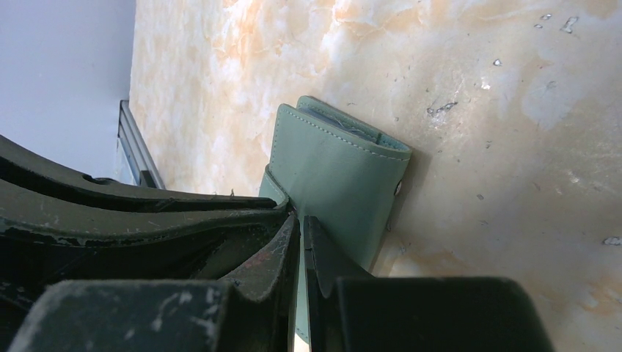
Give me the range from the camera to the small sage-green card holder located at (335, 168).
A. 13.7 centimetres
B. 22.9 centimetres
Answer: A
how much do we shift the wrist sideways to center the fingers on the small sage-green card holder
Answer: 1.4 centimetres to the right
